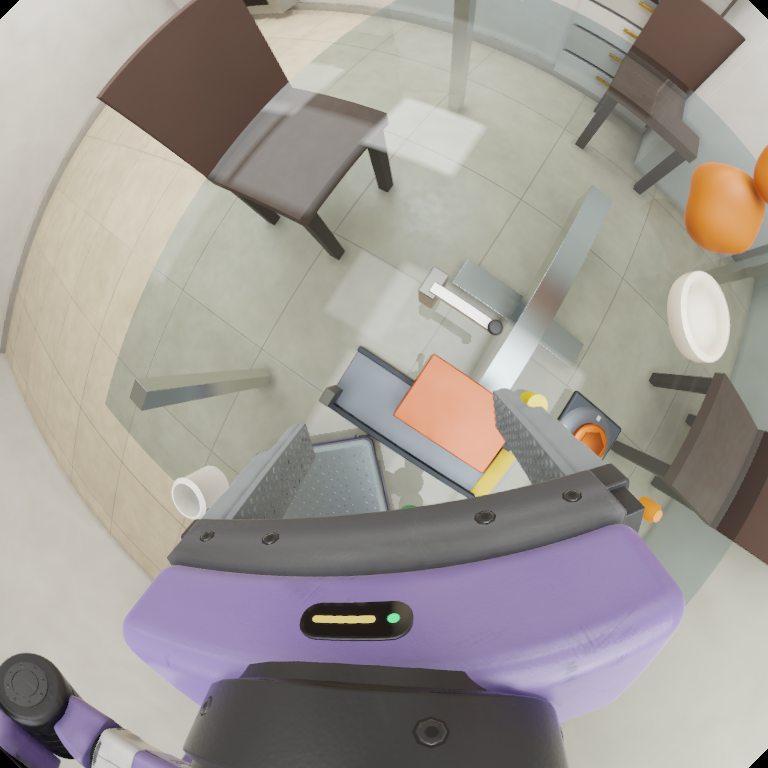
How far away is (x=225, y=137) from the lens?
28.65 inches

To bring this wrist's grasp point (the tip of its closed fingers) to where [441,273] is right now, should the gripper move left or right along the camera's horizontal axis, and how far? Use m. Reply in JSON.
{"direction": "right", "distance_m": 0.064}

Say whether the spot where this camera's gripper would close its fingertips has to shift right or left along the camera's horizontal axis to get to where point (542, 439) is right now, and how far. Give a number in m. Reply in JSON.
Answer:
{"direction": "right", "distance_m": 0.050}

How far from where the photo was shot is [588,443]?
0.430m

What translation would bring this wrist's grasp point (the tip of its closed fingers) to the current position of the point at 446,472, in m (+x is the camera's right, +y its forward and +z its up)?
(0.092, 0.315, -0.119)

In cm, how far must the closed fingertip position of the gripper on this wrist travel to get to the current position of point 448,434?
27.5

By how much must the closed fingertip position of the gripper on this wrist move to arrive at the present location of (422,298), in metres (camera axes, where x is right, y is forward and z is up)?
(0.044, 0.245, 0.143)

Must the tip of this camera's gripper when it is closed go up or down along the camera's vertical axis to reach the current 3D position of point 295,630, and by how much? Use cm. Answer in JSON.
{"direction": "down", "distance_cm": 1.6}

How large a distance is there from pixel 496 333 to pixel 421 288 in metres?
0.110

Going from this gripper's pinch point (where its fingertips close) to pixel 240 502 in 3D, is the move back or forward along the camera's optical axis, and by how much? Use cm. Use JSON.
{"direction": "back", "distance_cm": 7.6}

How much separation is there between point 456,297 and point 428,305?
0.073 m

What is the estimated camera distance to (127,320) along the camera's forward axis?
144.2cm

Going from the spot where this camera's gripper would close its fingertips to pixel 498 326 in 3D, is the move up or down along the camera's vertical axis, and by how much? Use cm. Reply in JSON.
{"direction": "up", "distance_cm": 9.5}

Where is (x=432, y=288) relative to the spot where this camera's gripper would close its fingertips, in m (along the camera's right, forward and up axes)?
(0.052, 0.204, 0.145)

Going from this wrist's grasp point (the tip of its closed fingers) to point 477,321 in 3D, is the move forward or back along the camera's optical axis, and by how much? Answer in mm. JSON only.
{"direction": "forward", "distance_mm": 201}

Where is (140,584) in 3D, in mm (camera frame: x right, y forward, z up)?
(-1750, 1493, -1441)

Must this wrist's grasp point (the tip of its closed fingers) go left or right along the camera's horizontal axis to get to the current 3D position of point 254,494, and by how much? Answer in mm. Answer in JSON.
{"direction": "left", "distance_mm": 62}

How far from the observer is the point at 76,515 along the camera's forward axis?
4.912 ft

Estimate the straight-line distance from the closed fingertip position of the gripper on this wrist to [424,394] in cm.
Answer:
26.2
